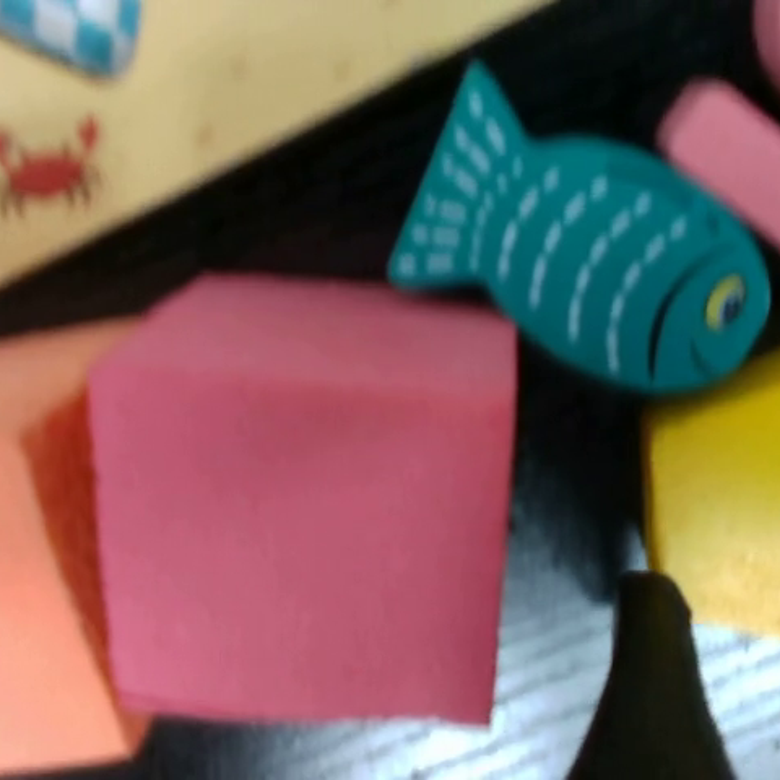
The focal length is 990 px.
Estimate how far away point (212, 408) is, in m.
0.09
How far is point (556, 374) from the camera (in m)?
0.12
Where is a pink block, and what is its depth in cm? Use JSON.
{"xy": [304, 437], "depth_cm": 9.1}
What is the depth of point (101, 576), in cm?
9.9
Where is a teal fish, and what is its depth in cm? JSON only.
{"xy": [618, 267], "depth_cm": 10.6}
